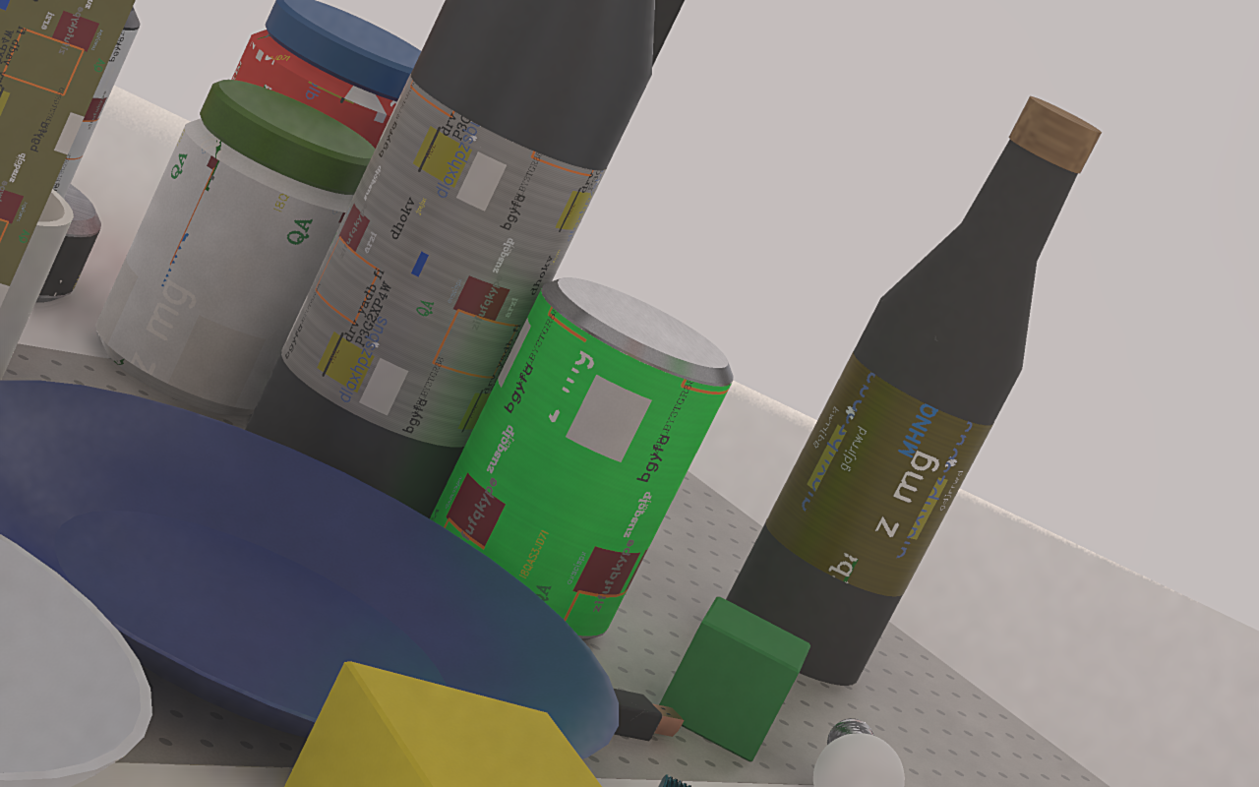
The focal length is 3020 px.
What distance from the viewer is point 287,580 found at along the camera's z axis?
970 millimetres

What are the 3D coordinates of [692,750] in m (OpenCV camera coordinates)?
(0.021, 0.119, 1.011)

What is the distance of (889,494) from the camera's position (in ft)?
3.70

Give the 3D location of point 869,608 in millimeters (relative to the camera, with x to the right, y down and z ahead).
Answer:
(91, 82, 1145)

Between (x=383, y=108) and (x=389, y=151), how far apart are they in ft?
0.51

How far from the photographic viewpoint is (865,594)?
114.1 cm

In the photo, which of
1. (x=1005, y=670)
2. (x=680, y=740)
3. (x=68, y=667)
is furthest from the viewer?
(x=1005, y=670)

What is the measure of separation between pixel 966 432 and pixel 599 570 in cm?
16.8

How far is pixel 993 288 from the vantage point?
44.05 inches

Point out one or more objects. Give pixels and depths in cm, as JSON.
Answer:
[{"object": "bottle", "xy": [912, 411], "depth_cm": 112.1}, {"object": "plate", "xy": [271, 566], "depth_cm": 97.6}]

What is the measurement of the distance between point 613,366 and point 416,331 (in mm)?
72

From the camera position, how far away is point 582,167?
1036 millimetres

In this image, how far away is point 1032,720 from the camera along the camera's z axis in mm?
1235

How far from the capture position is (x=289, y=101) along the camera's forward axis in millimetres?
1132

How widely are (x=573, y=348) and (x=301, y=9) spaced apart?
0.26 m

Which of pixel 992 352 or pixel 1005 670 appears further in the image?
pixel 1005 670

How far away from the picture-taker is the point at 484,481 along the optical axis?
1.04 metres

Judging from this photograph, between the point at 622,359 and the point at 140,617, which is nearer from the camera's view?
the point at 140,617
